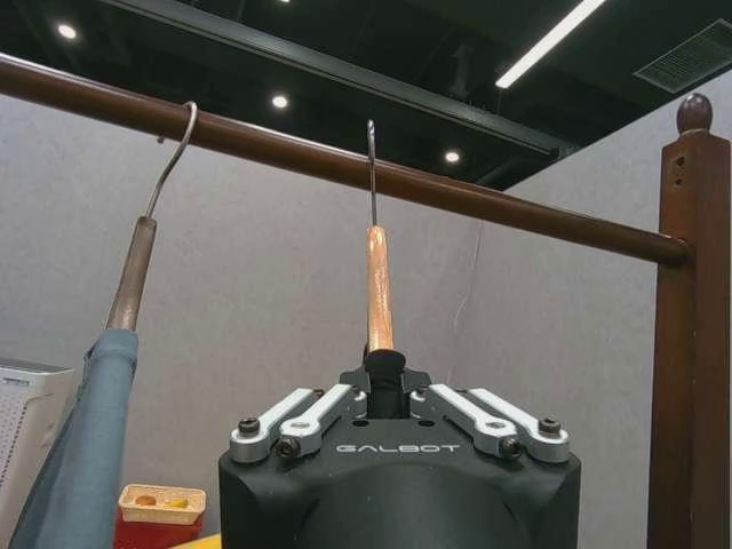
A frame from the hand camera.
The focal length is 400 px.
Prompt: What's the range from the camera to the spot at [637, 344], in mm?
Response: about 827 mm

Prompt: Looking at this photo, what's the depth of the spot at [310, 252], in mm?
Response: about 1117 mm

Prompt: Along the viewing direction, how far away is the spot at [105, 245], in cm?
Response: about 109.1 cm

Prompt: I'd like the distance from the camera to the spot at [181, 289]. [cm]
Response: about 107.4 cm

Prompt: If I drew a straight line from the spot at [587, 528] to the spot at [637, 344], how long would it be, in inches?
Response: about 15.6 in

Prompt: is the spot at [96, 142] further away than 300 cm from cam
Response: nope

